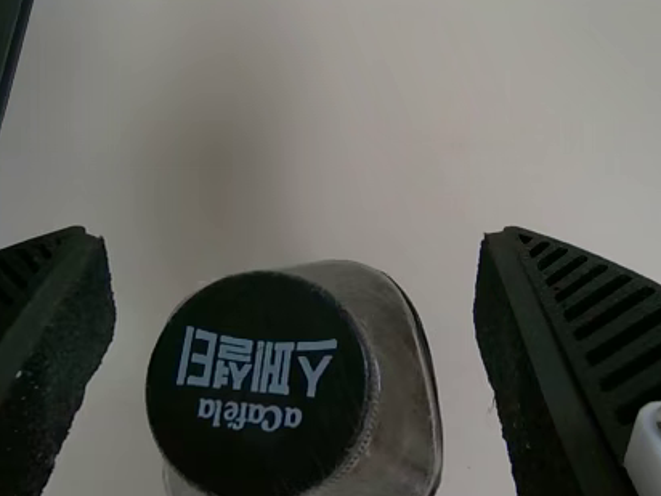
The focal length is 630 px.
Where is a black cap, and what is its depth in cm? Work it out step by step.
Location: (259, 365)
Edges: (146, 387), (368, 387)
Apparent size = 368 - 146 = 222 px
True size ≈ 3.6 cm
Depth = focal length * true size / apparent size = 630 * 3.6 / 222 = 10.2 cm
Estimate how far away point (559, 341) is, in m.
0.088
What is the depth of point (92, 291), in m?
0.110
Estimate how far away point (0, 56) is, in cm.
31.5
